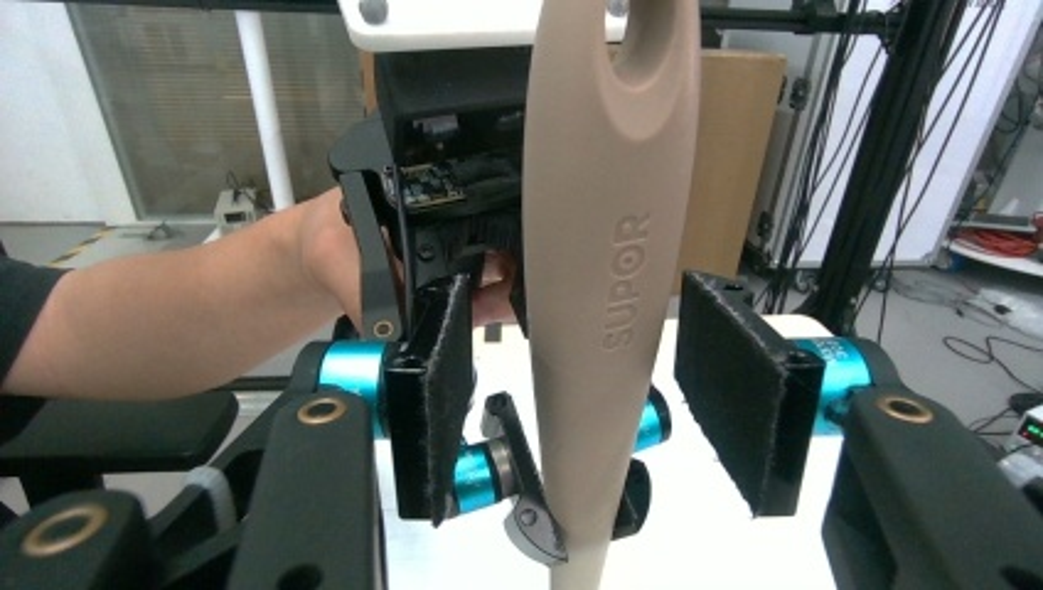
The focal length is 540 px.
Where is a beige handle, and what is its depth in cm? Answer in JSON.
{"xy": [613, 109], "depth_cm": 6.7}
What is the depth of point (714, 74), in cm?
171.2
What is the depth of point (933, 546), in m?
0.048
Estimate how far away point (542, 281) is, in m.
0.081
